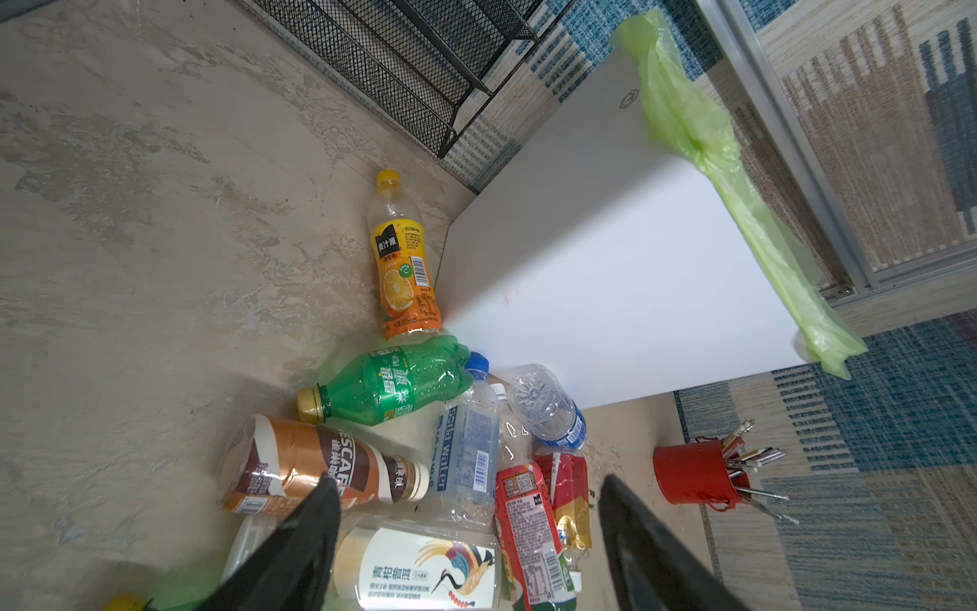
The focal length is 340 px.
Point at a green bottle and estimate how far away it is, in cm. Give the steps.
Pixel: (398, 378)
Edges: (299, 413), (469, 356)
Apparent span = √((469 - 299)² + (413 - 356)²) = 179 px
Actual span ≈ 15.4 cm
Depth = focal length × actual span / apparent span = 340 × 15.4 / 179 = 29.3 cm
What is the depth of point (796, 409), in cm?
67.5
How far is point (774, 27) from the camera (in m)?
0.408
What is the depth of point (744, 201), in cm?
20.9
